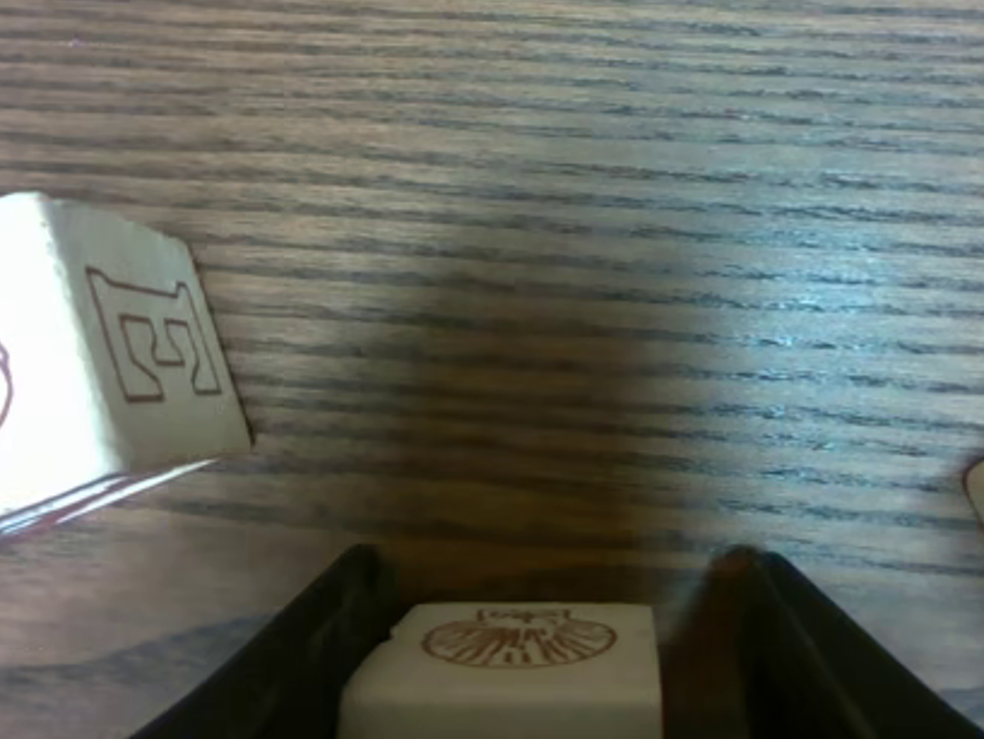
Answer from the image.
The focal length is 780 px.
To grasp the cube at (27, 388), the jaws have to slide left.
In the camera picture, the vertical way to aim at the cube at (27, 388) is up.
